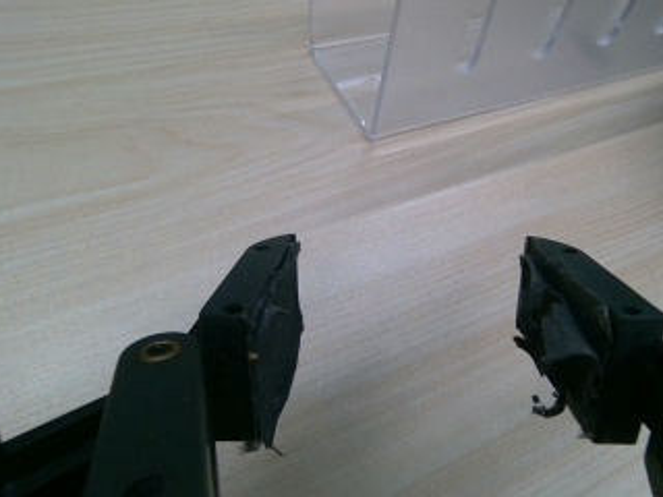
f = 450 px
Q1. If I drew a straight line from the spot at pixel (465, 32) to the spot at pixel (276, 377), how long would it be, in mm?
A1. 135 millimetres

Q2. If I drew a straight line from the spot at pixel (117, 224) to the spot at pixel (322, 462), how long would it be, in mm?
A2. 103 millimetres

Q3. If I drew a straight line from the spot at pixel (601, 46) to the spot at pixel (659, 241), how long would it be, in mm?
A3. 93 millimetres

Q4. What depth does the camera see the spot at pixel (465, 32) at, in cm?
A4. 15.4 centimetres

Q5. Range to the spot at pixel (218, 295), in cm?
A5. 7.8 centimetres

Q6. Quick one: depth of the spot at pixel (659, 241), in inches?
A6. 6.8 inches

